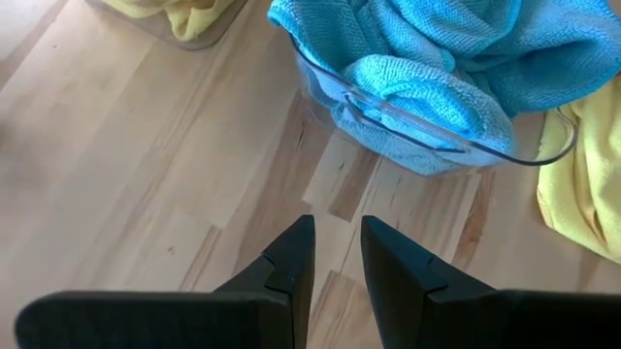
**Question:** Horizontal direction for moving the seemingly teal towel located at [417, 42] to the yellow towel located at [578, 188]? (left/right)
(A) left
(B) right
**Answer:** (B)

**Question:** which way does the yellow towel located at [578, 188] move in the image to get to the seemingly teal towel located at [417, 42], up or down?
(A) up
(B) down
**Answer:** (A)

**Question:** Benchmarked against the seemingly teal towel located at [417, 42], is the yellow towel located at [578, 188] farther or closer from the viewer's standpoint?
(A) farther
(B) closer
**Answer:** (A)

